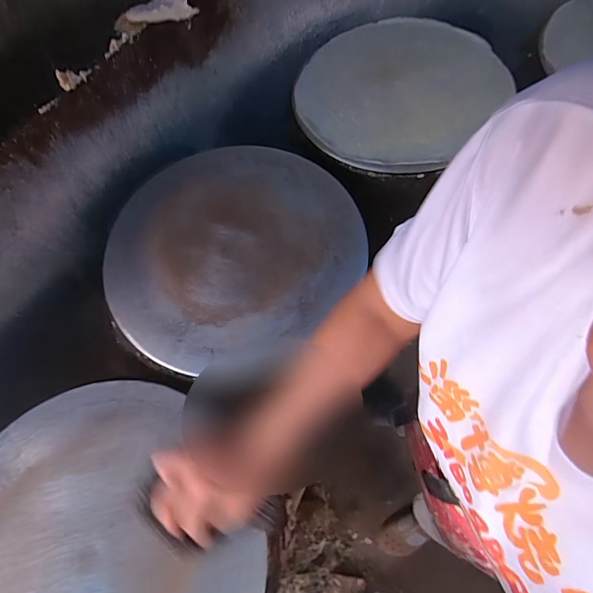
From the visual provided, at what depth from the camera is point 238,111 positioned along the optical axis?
83.8 cm

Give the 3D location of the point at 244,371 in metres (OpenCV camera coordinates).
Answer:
(-0.067, 0.096, 0.513)

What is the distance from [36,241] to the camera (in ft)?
2.032

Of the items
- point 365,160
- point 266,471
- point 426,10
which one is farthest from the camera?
point 426,10

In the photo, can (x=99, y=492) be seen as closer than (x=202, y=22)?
Yes

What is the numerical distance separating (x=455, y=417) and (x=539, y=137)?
19.8cm

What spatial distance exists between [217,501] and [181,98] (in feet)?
2.193

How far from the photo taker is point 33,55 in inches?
39.56

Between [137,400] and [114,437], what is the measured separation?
4.9 centimetres

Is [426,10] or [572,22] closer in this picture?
[572,22]

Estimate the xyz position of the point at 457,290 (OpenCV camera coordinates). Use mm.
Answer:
(110, -4, 273)

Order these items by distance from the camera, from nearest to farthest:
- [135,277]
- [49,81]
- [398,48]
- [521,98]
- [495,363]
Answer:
[521,98]
[495,363]
[135,277]
[398,48]
[49,81]

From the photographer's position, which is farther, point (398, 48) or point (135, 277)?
point (398, 48)

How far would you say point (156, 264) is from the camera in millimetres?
568

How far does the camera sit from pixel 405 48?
0.734 meters

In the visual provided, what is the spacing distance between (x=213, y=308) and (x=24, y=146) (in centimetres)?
33.5

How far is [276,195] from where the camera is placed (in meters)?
0.608

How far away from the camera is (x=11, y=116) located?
3.657ft

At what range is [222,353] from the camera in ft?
1.692

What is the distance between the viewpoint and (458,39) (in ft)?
2.419

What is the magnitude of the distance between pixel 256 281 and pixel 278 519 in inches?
11.38

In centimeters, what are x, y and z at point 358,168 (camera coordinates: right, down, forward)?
(10.1, -20.7, 64.7)

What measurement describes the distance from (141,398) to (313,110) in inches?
21.23
